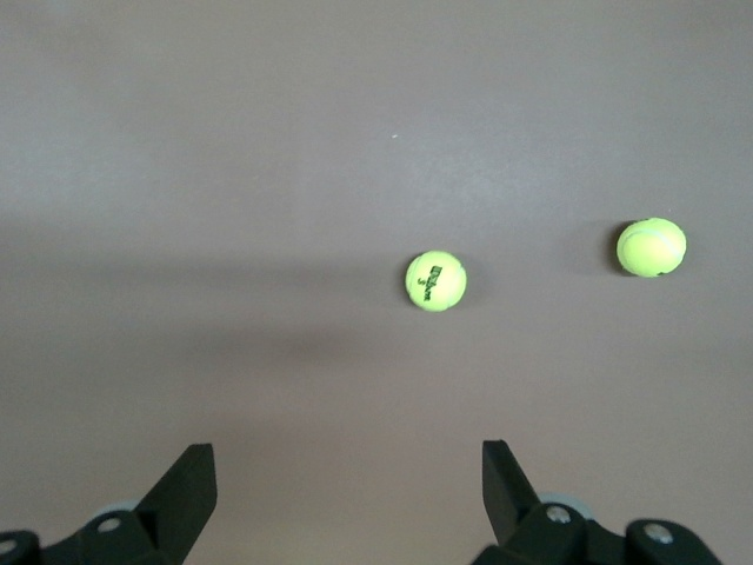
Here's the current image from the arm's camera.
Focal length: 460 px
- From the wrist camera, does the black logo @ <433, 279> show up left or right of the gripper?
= right
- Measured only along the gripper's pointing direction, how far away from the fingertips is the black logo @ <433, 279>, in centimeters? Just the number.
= 33.9
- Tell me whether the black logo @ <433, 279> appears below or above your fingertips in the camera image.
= above
